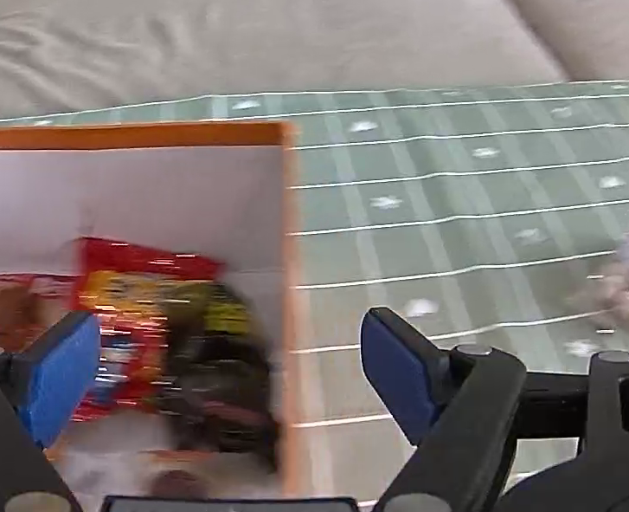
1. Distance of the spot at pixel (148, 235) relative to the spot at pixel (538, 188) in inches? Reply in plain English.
A string stretched from the spot at pixel (538, 188) to the spot at pixel (148, 235) would measure 11 inches.
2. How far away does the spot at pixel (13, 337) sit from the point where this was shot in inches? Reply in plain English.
Seen from the camera, the spot at pixel (13, 337) lies at a depth of 13 inches.
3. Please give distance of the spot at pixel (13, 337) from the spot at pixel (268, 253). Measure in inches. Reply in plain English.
A string stretched from the spot at pixel (13, 337) to the spot at pixel (268, 253) would measure 6 inches.
